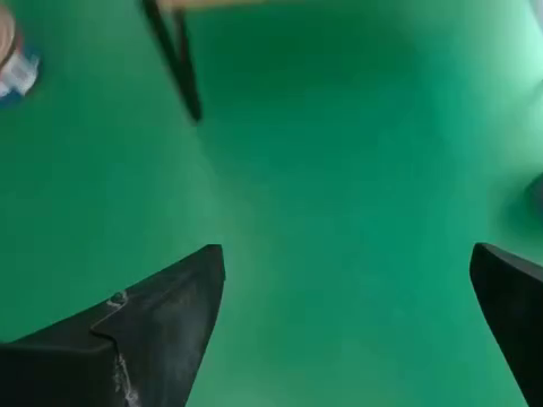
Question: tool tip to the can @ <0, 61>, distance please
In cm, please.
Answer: 33.9

